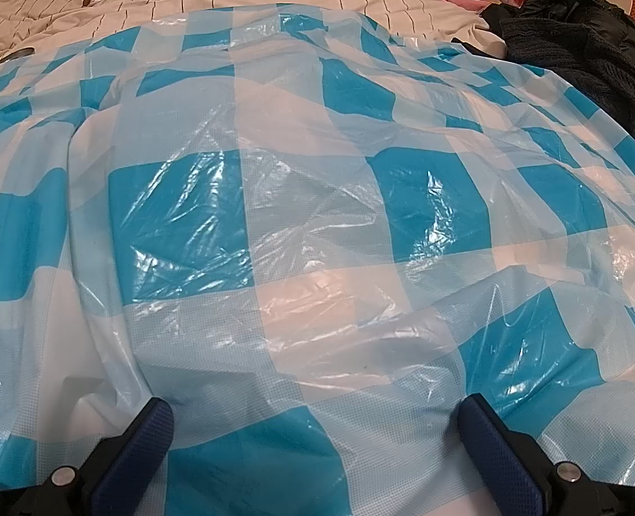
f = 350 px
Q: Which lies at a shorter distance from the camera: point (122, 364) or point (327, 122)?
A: point (122, 364)
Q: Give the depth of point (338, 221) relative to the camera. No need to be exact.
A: roughly 14 cm
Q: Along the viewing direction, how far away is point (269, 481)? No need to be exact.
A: roughly 8 cm
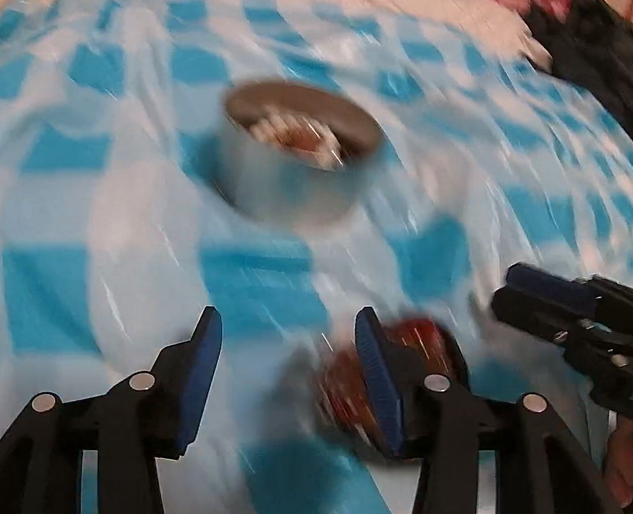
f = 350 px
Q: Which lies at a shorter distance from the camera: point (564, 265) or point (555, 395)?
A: point (555, 395)
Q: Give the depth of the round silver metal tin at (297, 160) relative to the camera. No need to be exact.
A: roughly 16 cm
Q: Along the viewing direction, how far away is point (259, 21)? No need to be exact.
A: roughly 39 cm
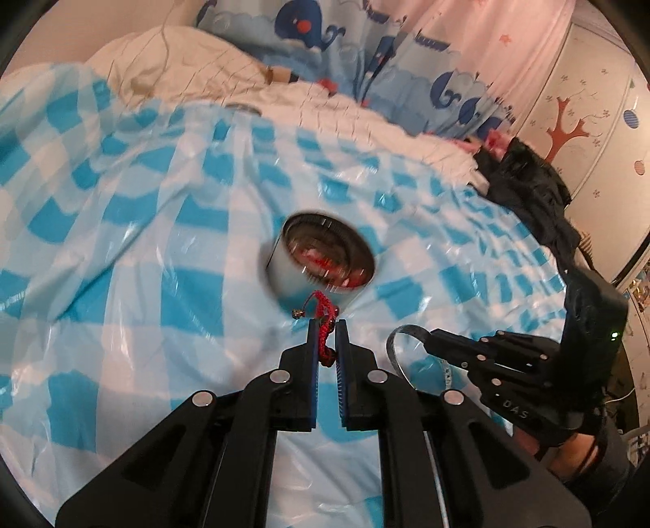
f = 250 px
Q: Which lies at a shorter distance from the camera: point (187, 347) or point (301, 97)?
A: point (187, 347)
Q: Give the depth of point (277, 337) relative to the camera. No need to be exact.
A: roughly 20 cm
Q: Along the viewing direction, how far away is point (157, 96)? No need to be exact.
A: roughly 43 cm
